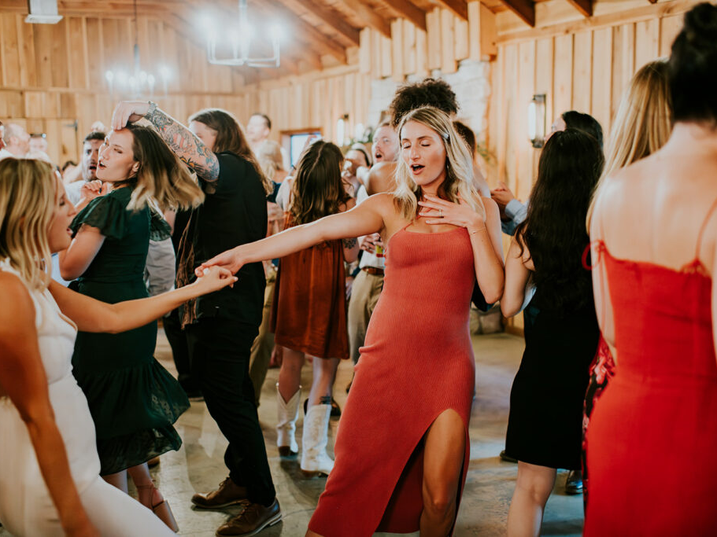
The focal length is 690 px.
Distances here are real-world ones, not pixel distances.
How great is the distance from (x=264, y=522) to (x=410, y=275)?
131 cm

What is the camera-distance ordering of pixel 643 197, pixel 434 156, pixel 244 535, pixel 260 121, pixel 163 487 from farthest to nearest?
pixel 260 121
pixel 163 487
pixel 244 535
pixel 434 156
pixel 643 197

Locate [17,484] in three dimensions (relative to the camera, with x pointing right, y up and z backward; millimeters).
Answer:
(-749, -476, -1528)

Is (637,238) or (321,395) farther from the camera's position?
(321,395)

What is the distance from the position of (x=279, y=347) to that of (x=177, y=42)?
8.83 metres

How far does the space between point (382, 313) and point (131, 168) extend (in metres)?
1.12

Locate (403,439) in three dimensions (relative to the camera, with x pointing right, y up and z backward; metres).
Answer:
(0.14, -0.54, -2.21)

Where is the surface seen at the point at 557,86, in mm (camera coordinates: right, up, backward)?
(1869, 1714, -6502)

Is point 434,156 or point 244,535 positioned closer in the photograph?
point 434,156

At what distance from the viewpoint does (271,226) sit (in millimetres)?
4898

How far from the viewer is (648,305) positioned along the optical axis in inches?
49.5

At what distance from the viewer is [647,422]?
1283 mm

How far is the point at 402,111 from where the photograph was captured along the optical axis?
3.22 meters

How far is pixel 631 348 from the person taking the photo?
1.30 meters

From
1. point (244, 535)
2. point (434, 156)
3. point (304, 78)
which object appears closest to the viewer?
point (434, 156)

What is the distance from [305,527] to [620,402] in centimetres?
189

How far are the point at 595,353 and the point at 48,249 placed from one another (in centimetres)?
168

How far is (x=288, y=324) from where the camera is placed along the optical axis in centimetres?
361

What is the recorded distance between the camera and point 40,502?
4.95ft

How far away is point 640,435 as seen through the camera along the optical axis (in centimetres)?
130

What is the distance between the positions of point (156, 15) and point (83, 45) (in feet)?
4.44

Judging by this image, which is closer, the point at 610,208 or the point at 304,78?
the point at 610,208

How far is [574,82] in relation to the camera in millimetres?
6334
